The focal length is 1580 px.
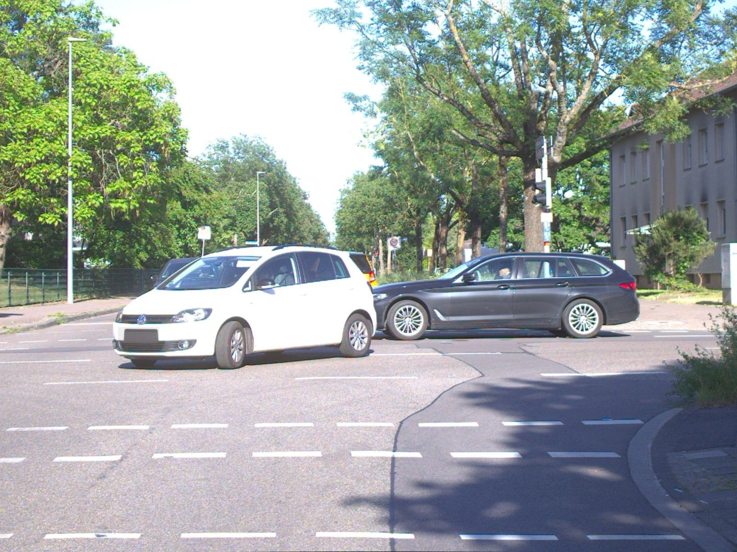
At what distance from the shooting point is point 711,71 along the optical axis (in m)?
37.6

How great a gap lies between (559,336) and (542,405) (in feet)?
39.5

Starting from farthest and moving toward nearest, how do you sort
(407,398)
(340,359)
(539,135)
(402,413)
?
1. (539,135)
2. (340,359)
3. (407,398)
4. (402,413)

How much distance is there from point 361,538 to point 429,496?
1.49 meters

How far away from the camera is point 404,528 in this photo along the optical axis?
8.50 meters

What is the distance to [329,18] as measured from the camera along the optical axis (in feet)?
127

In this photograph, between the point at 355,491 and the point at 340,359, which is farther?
the point at 340,359

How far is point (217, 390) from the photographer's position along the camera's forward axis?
16.9 meters

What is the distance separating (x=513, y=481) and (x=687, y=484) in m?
1.11

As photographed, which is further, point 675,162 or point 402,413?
point 675,162

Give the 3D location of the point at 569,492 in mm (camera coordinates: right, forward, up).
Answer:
(1269, 9980, -1363)

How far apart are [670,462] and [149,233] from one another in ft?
188

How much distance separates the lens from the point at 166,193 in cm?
5542

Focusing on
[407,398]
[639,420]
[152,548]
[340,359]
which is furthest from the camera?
[340,359]

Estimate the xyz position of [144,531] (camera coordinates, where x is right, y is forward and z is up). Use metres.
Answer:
(-1.20, 8.49, -1.36)

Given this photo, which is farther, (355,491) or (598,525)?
(355,491)

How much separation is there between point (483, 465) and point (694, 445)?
6.34 feet

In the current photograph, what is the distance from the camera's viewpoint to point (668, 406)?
1475cm

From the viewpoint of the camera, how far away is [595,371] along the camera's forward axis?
19.4 m

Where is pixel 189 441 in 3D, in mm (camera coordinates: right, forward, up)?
(-1413, 12424, -1295)

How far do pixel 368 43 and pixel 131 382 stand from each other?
20294 millimetres

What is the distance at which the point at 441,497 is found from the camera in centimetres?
966

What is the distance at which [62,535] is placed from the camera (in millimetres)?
8373
